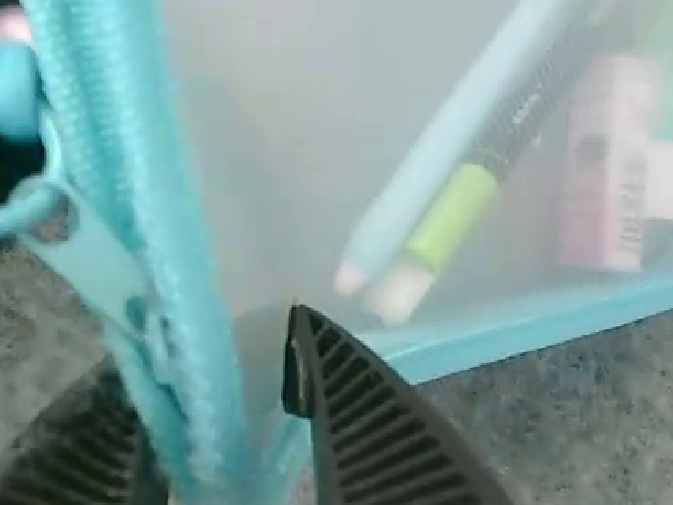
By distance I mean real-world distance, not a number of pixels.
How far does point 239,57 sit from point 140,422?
103mm

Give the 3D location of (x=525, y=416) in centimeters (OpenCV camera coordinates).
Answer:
(5.5, 4.7, 21.1)

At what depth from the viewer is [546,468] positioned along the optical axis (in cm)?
21.2

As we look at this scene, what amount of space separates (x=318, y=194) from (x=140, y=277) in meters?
0.087

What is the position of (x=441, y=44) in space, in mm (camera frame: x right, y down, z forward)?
(26, -52, 179)

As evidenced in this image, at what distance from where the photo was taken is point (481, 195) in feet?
0.592

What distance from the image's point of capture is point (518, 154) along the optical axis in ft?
0.601

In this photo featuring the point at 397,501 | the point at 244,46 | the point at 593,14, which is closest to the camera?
the point at 397,501

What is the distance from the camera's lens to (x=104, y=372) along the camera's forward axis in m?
0.095

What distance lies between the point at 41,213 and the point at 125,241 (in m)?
0.011

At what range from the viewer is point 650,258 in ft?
0.726

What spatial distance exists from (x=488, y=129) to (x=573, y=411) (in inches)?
3.52

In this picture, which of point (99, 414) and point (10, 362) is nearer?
point (99, 414)

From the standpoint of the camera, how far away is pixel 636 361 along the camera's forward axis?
219 mm

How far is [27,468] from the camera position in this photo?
0.079 metres

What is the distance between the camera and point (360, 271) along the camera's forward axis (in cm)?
17.4

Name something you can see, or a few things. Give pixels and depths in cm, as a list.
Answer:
- pink eraser (604,159): 19.2 cm

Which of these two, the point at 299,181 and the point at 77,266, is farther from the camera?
the point at 299,181
